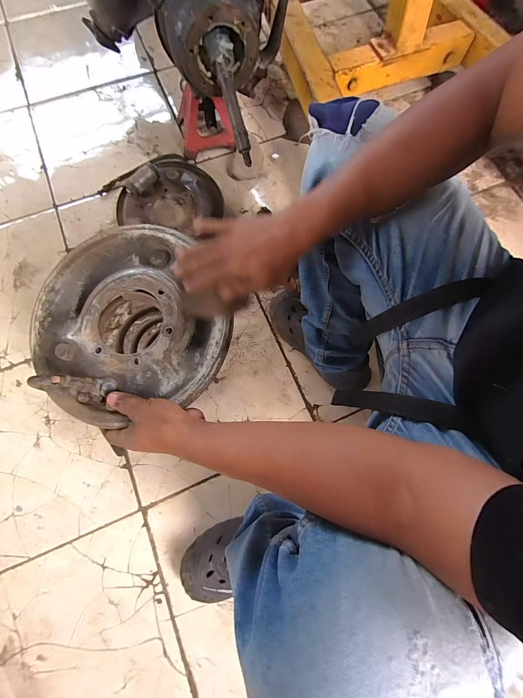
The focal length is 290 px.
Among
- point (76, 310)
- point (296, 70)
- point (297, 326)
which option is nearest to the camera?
point (76, 310)

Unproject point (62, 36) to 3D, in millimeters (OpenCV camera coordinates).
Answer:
(-671, -1058, 975)

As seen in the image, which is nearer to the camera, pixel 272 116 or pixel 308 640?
pixel 308 640

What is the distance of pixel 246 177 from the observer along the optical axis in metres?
0.823

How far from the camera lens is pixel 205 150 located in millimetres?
841

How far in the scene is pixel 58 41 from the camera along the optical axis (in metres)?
0.972

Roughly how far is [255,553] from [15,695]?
22.36 inches

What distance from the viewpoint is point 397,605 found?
192 mm

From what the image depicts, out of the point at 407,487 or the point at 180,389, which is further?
the point at 180,389

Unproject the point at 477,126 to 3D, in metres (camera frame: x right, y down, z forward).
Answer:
(0.194, -0.200, 0.259)

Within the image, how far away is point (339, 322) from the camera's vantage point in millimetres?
532

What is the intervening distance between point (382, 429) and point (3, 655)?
78.3cm

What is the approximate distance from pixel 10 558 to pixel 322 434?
0.701 meters

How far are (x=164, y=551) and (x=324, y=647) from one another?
20.93 inches

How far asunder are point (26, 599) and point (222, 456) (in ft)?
1.972

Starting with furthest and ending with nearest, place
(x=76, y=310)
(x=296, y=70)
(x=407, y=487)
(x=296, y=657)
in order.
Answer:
(x=296, y=70) → (x=76, y=310) → (x=407, y=487) → (x=296, y=657)

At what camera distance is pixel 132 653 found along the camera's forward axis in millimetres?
551

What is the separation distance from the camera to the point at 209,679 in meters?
0.543

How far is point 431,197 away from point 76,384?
1.593 ft

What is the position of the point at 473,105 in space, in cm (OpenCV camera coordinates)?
(18.2, -21.0, 24.8)

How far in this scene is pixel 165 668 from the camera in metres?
0.546

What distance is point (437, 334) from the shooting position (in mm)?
350

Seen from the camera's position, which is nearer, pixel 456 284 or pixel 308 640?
pixel 308 640
